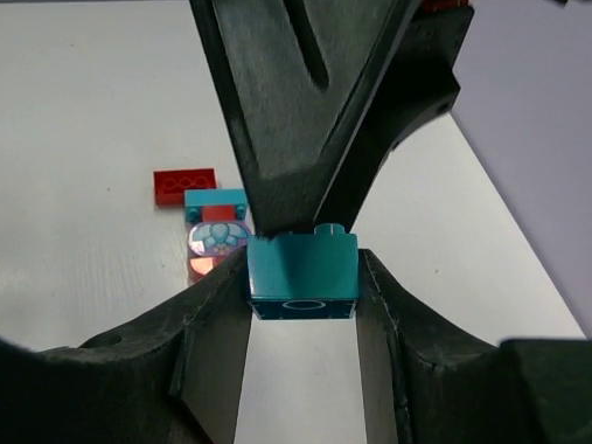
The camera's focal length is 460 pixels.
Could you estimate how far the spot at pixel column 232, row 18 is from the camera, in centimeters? 10.4
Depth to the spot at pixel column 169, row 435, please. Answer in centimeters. 7.1
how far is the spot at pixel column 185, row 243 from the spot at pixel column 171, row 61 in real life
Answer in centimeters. 26.7
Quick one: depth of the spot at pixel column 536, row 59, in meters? 0.506
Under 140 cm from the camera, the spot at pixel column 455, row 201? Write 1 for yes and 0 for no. 1
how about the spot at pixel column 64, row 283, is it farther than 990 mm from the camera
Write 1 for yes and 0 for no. 0
